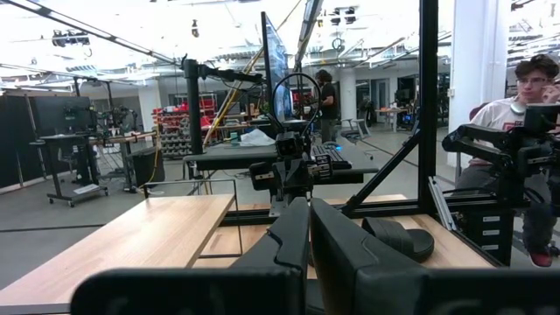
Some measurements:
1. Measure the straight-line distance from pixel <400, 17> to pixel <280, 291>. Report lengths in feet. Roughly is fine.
The 3D distance between pixel <400, 17> and pixel <280, 291> comes to 16 ft.
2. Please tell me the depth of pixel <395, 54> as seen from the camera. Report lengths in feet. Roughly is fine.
The camera is separated from pixel <395, 54> by 14 ft.
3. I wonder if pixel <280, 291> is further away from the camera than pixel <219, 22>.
No
